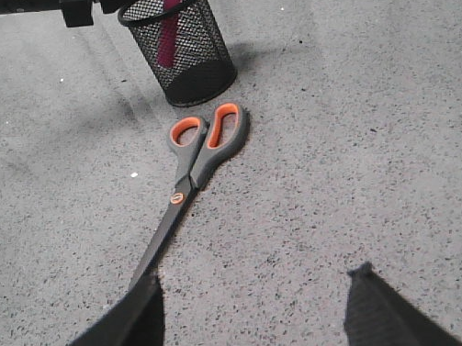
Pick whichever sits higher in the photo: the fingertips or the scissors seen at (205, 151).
The scissors seen at (205, 151)

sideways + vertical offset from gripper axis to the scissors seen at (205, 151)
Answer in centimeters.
Left 4 centimeters, then down 4 centimeters

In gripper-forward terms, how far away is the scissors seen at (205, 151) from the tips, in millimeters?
272 millimeters

